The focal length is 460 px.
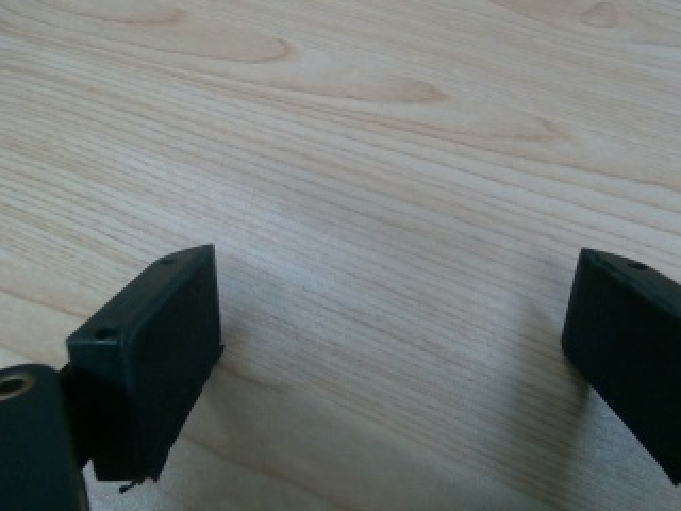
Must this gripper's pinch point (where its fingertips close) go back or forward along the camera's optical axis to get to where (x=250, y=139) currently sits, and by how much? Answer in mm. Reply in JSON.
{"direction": "forward", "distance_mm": 18}

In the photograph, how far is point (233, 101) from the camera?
0.137 metres

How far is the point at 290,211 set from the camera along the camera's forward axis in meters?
0.118

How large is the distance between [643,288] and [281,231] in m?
0.077

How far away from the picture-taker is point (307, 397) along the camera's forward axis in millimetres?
97

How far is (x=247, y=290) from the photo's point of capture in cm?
10.8

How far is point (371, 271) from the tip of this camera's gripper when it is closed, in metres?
0.004

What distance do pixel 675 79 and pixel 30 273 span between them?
18.8cm

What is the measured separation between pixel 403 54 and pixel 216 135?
64 mm

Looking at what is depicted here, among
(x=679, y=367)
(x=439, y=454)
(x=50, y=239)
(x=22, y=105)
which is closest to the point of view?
(x=679, y=367)

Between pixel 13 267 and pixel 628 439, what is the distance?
14.3 centimetres

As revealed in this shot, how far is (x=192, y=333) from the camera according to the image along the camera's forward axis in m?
0.074

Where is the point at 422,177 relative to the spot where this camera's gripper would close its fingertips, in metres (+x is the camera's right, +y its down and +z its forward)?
(0.012, -0.027, 0.011)

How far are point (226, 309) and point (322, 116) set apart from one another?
0.206ft

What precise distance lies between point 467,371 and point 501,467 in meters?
0.019

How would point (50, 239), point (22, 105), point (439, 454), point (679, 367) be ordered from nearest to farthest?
1. point (679, 367)
2. point (439, 454)
3. point (50, 239)
4. point (22, 105)

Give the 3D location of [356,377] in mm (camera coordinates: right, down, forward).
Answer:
(3, 26, 99)

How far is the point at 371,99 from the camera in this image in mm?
137

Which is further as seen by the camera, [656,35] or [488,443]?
[656,35]

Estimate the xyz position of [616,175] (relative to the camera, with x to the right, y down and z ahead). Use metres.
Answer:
(0.074, -0.021, 0.122)

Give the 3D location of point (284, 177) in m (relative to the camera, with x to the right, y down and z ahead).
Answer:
(-0.015, -0.021, 0.123)

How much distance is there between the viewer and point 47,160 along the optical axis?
0.127 meters

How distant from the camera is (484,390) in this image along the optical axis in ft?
0.318

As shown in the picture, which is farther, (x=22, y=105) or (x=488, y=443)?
(x=22, y=105)

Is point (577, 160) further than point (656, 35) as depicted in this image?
No

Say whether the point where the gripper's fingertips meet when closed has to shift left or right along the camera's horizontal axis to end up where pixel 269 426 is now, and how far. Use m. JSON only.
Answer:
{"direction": "left", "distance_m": 0.025}

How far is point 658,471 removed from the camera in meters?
0.089
